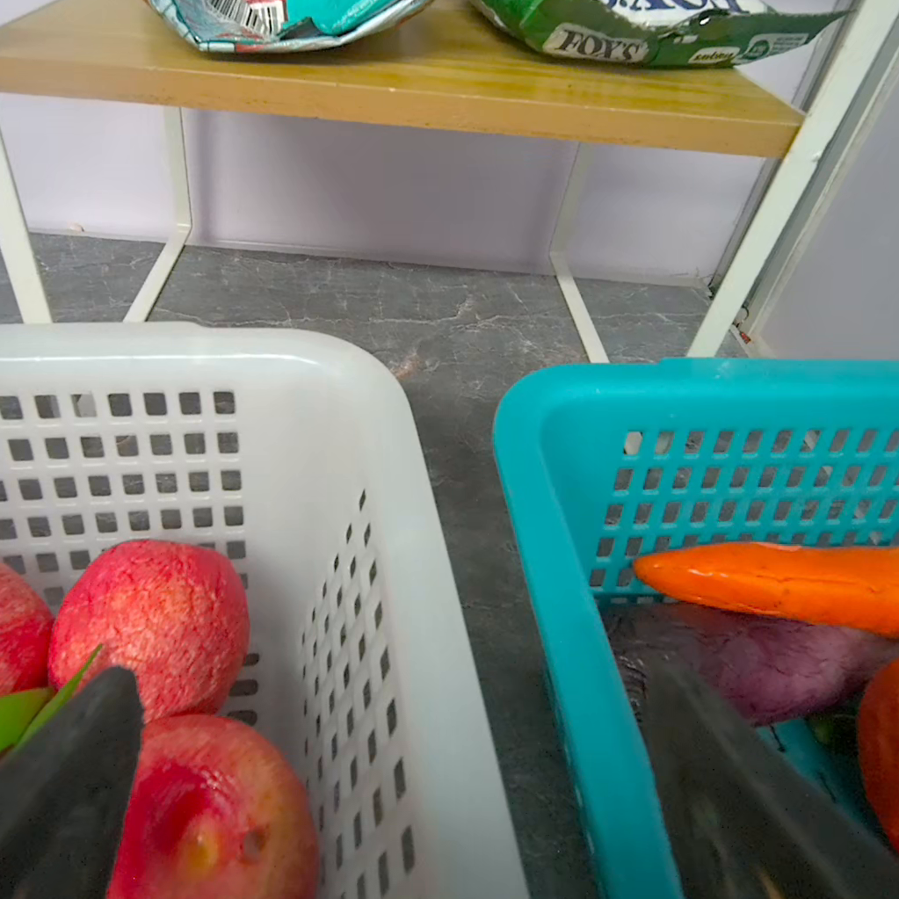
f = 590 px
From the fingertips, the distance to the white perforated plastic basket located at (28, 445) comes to 14.7 centimeters.
